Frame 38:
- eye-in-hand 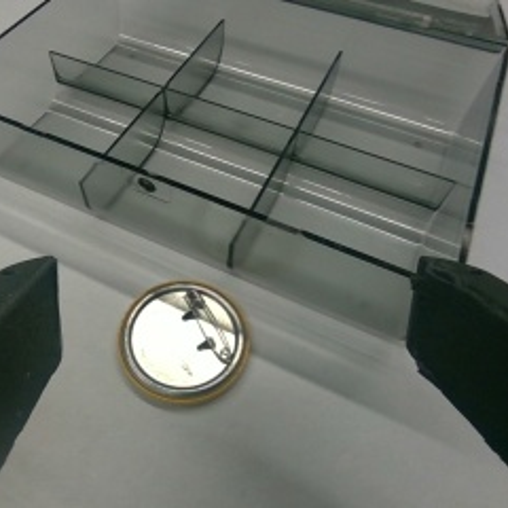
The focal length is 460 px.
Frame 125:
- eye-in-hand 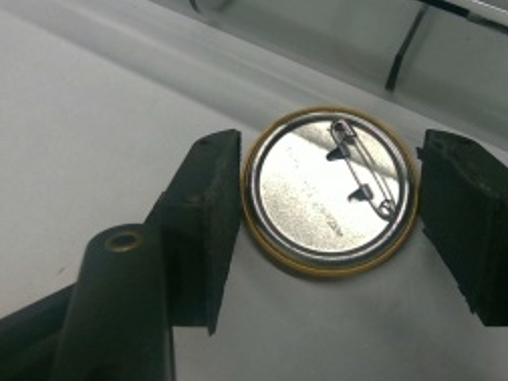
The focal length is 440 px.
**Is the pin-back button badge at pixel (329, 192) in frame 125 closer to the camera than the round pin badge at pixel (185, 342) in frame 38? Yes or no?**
yes

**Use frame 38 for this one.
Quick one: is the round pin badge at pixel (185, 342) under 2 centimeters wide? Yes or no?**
no

